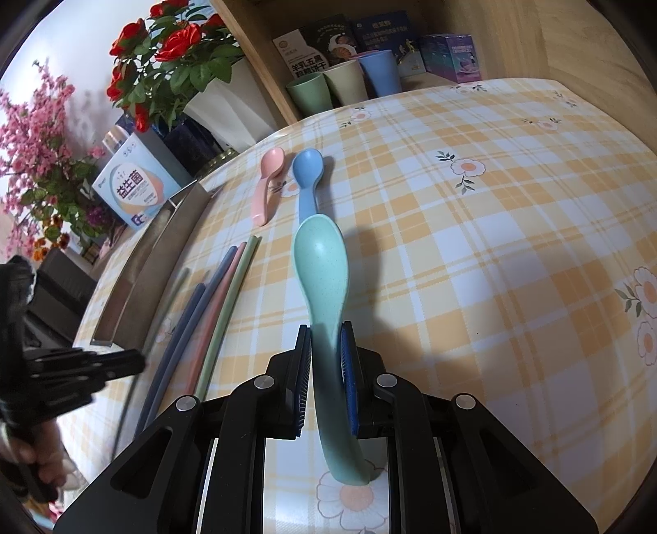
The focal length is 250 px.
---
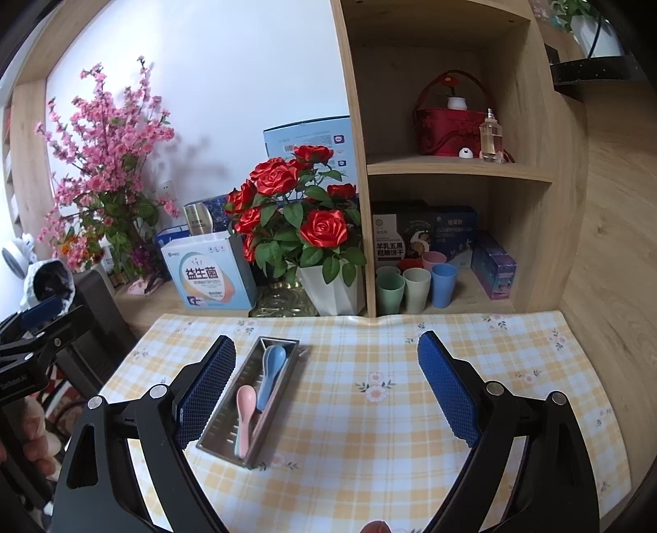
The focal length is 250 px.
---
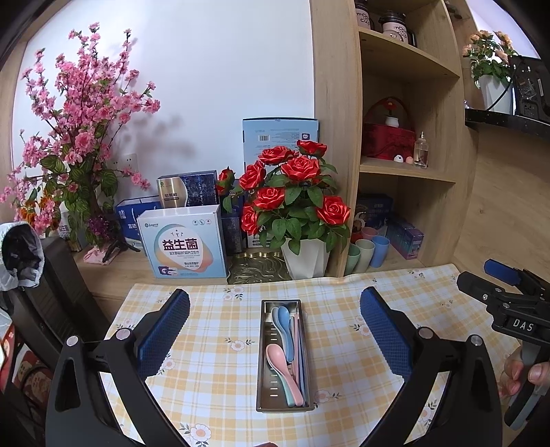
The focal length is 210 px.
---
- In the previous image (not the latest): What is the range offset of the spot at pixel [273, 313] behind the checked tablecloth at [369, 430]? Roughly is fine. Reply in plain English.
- The spot at pixel [273, 313] sits 0.36 metres further back.
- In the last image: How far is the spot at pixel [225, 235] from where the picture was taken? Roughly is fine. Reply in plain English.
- Somewhere near 0.76 metres.
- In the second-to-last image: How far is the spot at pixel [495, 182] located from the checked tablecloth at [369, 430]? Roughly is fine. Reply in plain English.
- That's roughly 0.74 metres.
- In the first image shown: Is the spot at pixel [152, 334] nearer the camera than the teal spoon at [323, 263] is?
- No.
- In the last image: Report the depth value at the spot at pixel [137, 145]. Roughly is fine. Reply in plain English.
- Maybe 0.73 metres.
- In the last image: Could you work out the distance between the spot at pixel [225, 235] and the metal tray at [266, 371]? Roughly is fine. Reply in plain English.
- That's roughly 0.51 metres.
